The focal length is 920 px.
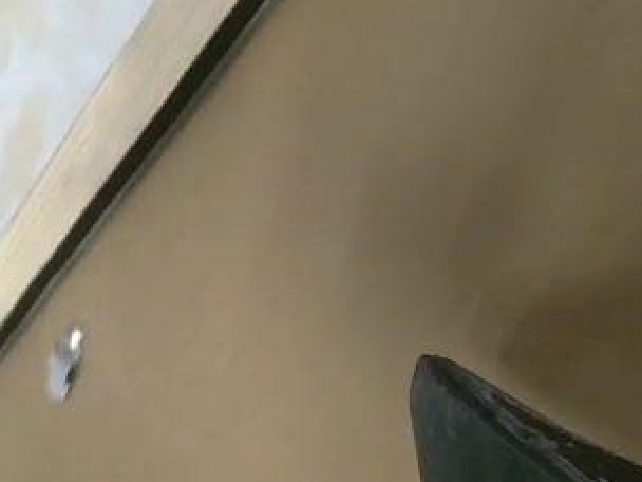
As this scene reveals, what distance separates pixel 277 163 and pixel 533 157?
5.4cm

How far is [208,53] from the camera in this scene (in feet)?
0.640

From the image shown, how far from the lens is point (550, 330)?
0.547 ft

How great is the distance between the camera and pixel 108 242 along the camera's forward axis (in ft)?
0.740

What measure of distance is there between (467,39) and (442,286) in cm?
4.6

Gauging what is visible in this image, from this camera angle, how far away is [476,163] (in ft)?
0.551

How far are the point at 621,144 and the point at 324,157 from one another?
5.7cm

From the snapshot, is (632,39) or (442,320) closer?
(632,39)

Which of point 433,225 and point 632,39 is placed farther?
point 433,225

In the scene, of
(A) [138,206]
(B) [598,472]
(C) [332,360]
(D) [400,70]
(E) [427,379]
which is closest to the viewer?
(B) [598,472]

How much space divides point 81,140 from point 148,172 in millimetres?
22

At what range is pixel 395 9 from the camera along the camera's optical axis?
0.170 meters

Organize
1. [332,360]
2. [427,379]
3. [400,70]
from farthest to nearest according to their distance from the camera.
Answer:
[332,360]
[400,70]
[427,379]

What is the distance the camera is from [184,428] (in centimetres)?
22.5

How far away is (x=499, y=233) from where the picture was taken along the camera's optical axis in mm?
168

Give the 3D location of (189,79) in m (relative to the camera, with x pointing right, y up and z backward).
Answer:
(-0.029, 0.035, -0.199)

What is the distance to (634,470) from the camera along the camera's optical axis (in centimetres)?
10.3

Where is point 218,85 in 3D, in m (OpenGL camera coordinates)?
(-0.022, 0.033, -0.196)

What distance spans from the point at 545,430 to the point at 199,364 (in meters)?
0.117

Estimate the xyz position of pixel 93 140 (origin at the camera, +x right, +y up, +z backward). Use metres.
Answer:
(-0.055, 0.024, -0.217)

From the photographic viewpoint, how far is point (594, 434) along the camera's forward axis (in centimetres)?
16.6
